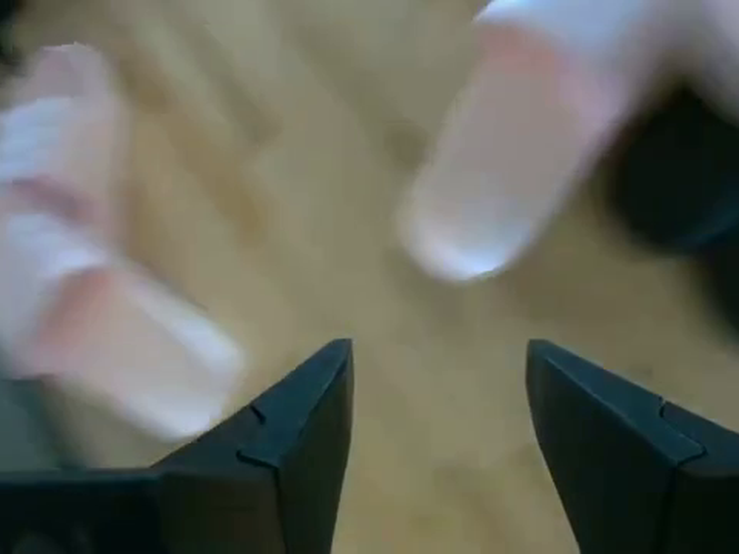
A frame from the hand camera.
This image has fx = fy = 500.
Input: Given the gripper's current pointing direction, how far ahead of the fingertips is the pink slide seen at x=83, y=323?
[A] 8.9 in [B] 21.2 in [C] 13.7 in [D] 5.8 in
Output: [A] 8.9 in
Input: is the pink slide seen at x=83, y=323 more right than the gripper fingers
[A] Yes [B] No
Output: [B] No
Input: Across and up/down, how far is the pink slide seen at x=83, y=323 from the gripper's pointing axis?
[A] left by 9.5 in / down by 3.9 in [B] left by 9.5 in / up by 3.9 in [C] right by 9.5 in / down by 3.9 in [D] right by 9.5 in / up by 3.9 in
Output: [A] left by 9.5 in / down by 3.9 in
